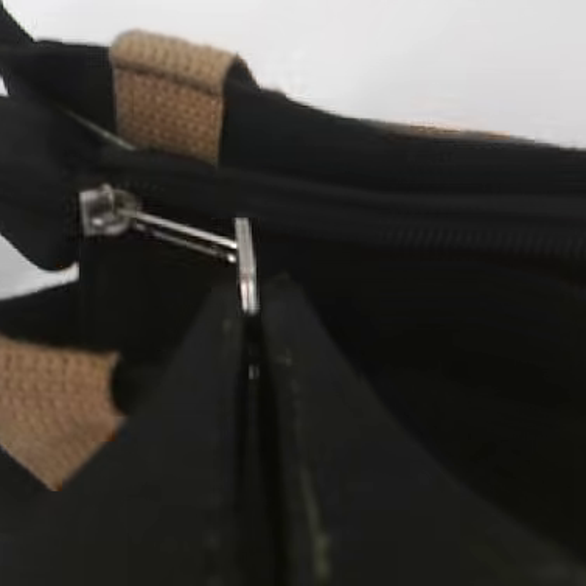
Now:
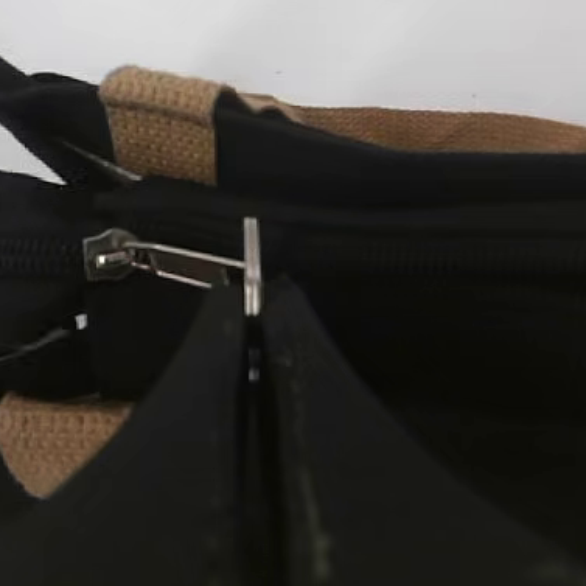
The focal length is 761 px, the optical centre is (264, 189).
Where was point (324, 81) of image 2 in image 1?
[316, 95]
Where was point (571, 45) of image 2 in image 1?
[562, 70]
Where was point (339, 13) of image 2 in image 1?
[333, 30]
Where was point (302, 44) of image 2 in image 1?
[295, 58]
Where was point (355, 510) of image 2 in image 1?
on the gripper
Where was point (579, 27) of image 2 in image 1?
[570, 53]
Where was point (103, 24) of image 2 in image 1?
[93, 31]
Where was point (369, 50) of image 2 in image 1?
[362, 67]
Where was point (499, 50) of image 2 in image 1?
[492, 72]
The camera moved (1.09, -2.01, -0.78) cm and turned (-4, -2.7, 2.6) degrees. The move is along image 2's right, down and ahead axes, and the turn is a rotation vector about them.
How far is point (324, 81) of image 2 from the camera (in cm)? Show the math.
In image 1: (316, 95)
Lens distortion: small
Corrected for the turn = (316, 95) rotated by (4, 2.7, -2.6) degrees = (347, 37)
Disparity in y = 37 - 81 = -44 px
Pixels from centre = 37 - 189 = -152 px
Depth = (focal length * move down - pixels from centre * move ahead) / disparity = (761 * (-2.01) - (-152) * (-0.78)) / (-44) = (-1529.61 - 118.56) / (-44) = -1648.17 / (-44) = 37.5 cm
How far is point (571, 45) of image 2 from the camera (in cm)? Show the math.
In image 1: (562, 70)
Lens distortion: small
Corrected for the turn = (562, 70) rotated by (4, 2.7, -2.6) degrees = (602, -3)
Disparity in y = -3 - 45 = -48 px
Pixels from centre = -3 - 189 = -192 px
Depth = (focal length * move down - pixels from centre * move ahead) / disparity = (761 * (-2.01) - (-192) * (-0.78)) / (-48) = (-1529.61 - 149.76) / (-48) = -1679.37 / (-48) = 35.0 cm
